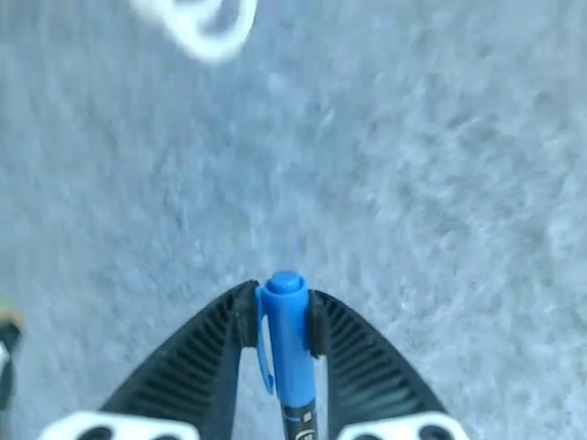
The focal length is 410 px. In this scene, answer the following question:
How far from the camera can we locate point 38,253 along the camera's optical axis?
180mm

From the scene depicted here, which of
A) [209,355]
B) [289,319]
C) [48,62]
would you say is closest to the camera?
[209,355]

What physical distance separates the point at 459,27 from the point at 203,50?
4.43 inches

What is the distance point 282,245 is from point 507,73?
0.125 m

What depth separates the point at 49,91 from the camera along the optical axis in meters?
0.179

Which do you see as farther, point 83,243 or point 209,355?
point 83,243

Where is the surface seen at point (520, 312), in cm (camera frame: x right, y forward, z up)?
(9.5, 18.2, -4.0)

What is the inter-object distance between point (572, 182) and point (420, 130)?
0.234 ft

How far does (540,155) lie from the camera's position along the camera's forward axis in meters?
0.183

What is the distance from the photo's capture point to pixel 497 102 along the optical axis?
18.3 cm

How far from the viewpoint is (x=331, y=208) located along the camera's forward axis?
0.596 ft

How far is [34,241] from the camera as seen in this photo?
18.0 cm

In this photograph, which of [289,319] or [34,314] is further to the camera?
[34,314]

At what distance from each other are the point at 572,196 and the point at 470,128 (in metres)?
0.054

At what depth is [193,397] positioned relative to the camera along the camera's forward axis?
0.084 m

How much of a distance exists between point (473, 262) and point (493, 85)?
7.9cm

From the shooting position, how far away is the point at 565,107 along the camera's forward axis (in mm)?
184

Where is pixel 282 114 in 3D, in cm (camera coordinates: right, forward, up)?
(-1.0, 18.1, 4.7)

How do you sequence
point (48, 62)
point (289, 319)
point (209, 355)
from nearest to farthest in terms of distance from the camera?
point (209, 355) → point (289, 319) → point (48, 62)

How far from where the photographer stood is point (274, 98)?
0.594 feet

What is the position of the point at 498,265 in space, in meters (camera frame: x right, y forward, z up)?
(0.085, 0.182, -0.020)

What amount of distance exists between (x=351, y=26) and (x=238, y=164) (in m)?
0.078

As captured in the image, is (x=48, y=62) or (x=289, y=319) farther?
(x=48, y=62)
